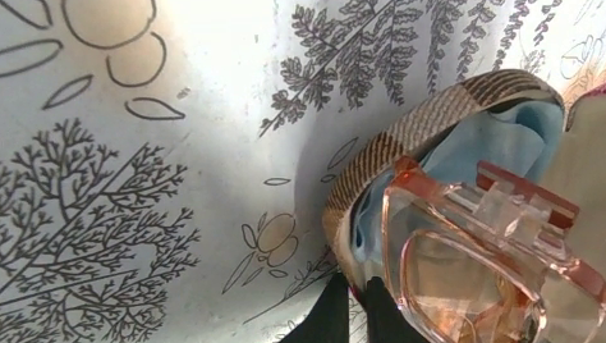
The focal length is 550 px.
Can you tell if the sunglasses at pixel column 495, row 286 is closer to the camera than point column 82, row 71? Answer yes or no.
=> No.
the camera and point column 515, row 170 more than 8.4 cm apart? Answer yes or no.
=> Yes.
